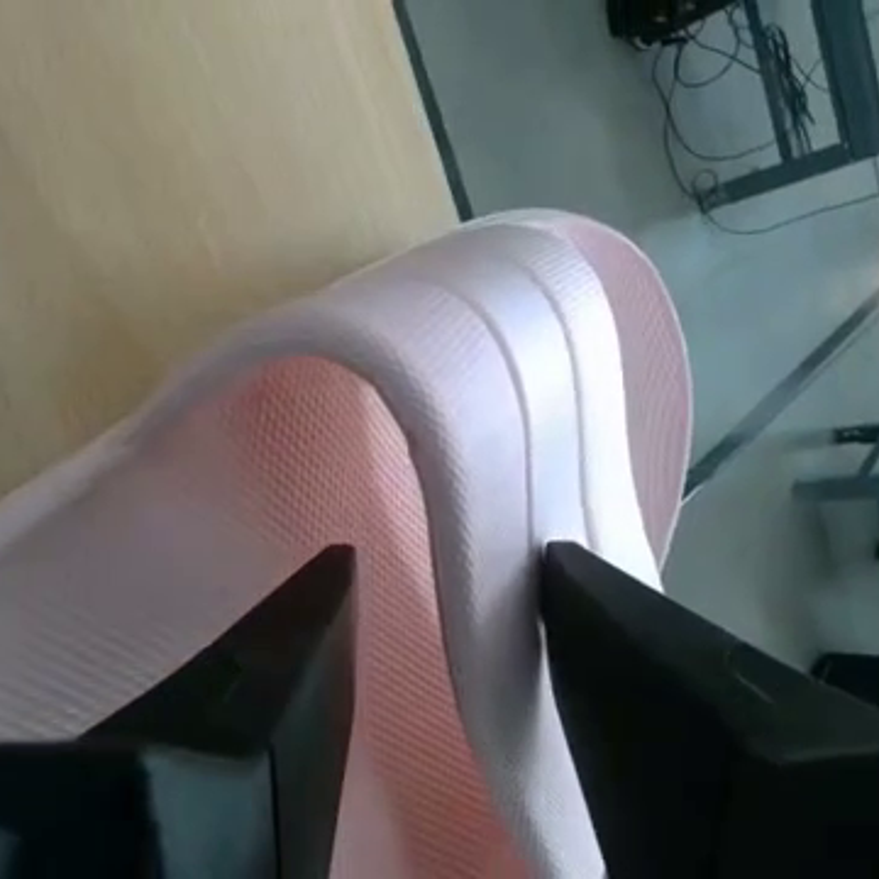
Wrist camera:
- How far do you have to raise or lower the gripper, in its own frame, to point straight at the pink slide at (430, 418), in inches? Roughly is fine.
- Up: 1 inch.
